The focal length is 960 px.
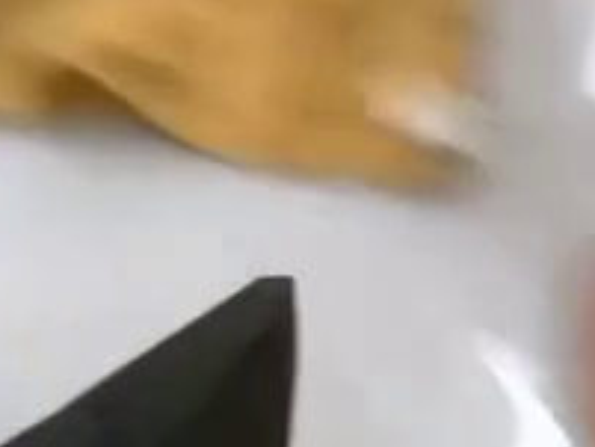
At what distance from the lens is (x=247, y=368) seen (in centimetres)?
8.4

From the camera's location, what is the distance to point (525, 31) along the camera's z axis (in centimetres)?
53.4

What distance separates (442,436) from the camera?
0.408 metres

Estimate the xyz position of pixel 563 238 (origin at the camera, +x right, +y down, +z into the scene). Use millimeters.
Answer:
(130, 7, 457)

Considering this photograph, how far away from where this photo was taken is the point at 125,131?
51.2cm

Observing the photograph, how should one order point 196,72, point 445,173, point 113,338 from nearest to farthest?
point 113,338 < point 445,173 < point 196,72

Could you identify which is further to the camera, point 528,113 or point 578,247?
point 528,113

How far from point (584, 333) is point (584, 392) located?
2.7 centimetres

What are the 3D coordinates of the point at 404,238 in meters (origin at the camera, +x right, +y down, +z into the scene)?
(0.052, 0.007, 0.464)

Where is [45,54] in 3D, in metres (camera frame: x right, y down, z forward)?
(-0.123, -0.084, 0.488)

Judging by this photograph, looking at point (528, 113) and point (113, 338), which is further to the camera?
point (528, 113)

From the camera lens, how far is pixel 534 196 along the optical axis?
0.471 meters

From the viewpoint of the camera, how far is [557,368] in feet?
1.376

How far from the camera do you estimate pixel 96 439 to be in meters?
0.070

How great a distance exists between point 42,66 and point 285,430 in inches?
16.89

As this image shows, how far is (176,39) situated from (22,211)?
0.407ft

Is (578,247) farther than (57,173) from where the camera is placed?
No

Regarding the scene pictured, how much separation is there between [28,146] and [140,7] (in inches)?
3.87

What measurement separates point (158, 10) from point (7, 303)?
0.599 feet

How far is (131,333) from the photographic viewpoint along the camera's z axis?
1.468ft

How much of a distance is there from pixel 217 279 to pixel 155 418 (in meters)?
0.388

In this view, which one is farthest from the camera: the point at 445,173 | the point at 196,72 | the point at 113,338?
the point at 196,72

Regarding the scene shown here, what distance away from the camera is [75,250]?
0.474m
